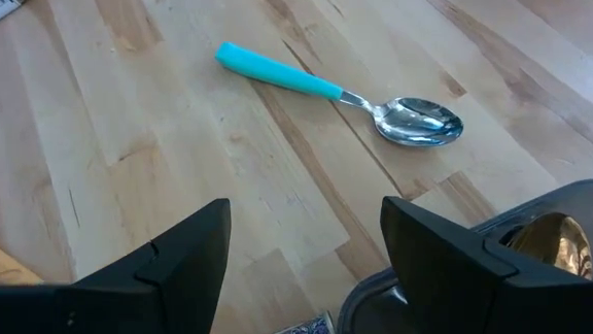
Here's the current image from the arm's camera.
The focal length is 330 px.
Question: Could you check which is nearer to the camera, the spot at x=144, y=95 or the grey container at x=571, y=202?
Answer: The grey container at x=571, y=202 is closest.

Question: What's nearer the camera in this picture, the spot at x=532, y=219 or the spot at x=281, y=321?
Answer: Going with the spot at x=532, y=219.

Question: Determine the distance from the grey container at x=571, y=202 to the spot at x=166, y=125.
Answer: I get 0.256 meters.

Question: How far into the scene is the spot at x=154, y=193, counting from the camera?
Answer: Depth: 0.247 meters.

Question: Where along the depth axis is the spot at x=315, y=93, counting from the camera?
Answer: Roughly 0.253 meters from the viewpoint.

Question: What is the distance between the camera and the spot at x=166, y=125?
Answer: Estimated at 0.266 meters.

Question: What's the range from the camera to the spot at x=18, y=201?
Answer: Its depth is about 0.256 meters.

